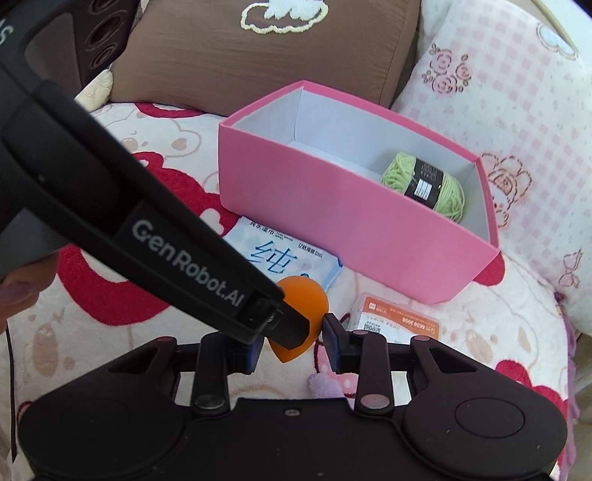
Quick sanity check: the point at (140,376) more than 0.02 m out from the camera?
(a) No (b) Yes
Answer:
b
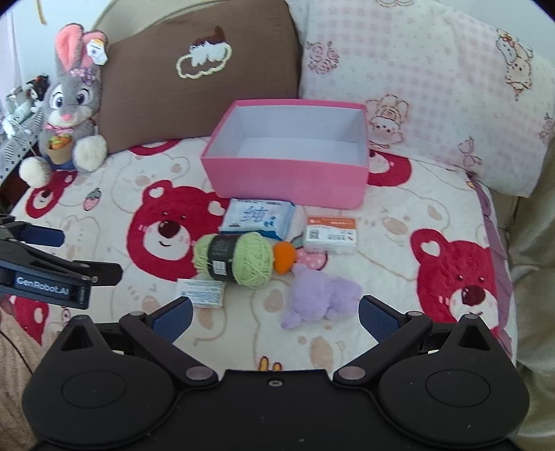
Quick sanity check: the point at (326,273) more than 0.7 m out from the camera?
(a) No (b) Yes
Answer:
a
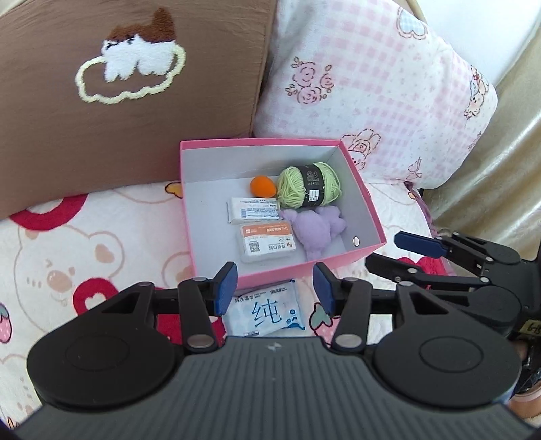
Quick sanity check: the point at (375,176) more than 0.3 m out from the camera?
(a) Yes (b) No
Answer:
a
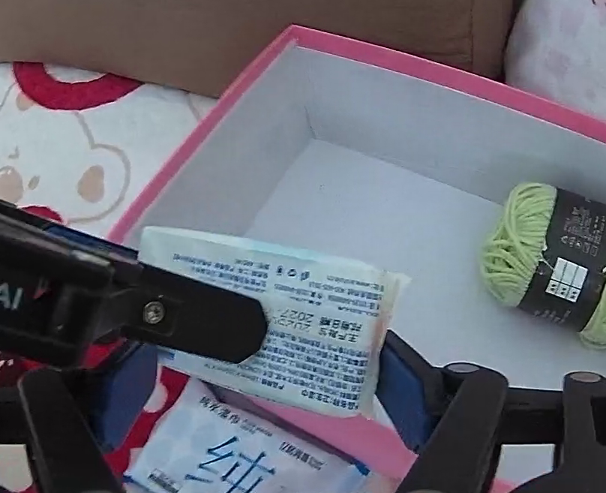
Quick sanity check: the point at (392,54) more than 0.2 m out from the camera?
(a) Yes (b) No
Answer:
a
